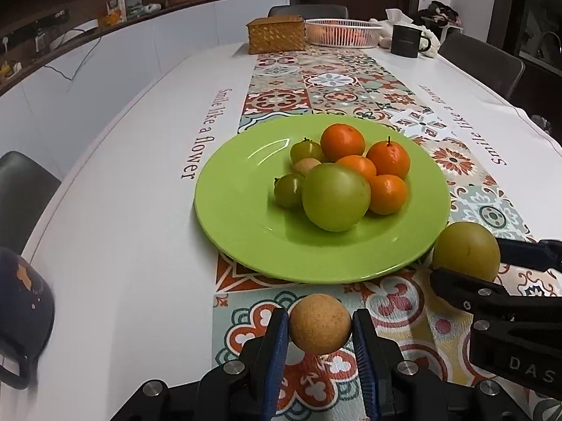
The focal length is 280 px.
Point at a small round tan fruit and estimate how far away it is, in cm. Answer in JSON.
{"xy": [320, 330], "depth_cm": 11.1}
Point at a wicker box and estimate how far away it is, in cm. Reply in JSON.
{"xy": [276, 35], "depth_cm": 57.7}
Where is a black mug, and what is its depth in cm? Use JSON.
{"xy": [406, 39], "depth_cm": 59.3}
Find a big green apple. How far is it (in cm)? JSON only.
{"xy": [336, 197], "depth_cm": 17.5}
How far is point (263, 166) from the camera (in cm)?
25.3
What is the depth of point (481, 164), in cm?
28.7
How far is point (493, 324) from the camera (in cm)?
9.2
